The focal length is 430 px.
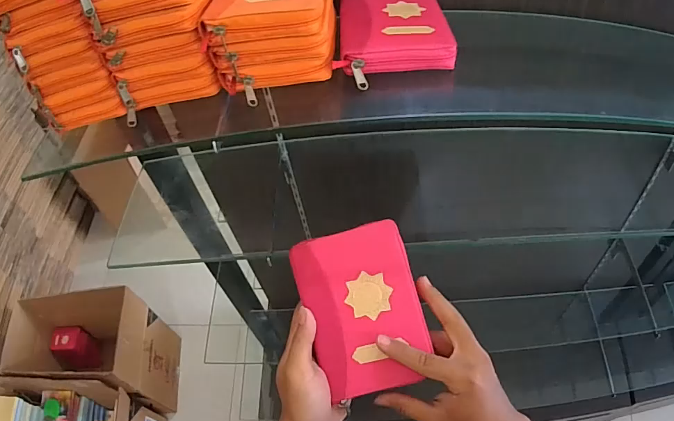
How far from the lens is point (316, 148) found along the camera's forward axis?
702 millimetres

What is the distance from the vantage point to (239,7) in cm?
34.1

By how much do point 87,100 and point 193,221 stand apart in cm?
43.4

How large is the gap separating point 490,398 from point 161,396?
1.464 m

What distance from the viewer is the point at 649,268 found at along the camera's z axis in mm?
975

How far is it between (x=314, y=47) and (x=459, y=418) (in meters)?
0.351

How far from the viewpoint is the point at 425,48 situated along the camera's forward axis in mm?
370

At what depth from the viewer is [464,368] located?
0.339m

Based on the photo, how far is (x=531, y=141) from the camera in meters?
0.685

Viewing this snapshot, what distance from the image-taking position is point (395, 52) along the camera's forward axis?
36.9 cm

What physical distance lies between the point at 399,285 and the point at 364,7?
295 millimetres

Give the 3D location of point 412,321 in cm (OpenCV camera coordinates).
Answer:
(6.8, 9.9, 37.3)

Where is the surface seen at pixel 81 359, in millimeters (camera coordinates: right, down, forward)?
(-1156, 640, 1596)

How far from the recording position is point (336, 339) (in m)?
0.376

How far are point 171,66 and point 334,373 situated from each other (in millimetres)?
326

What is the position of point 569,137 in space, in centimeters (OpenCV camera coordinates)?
(40.1, -13.7, 66.2)

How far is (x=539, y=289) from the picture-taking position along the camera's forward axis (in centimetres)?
105.5
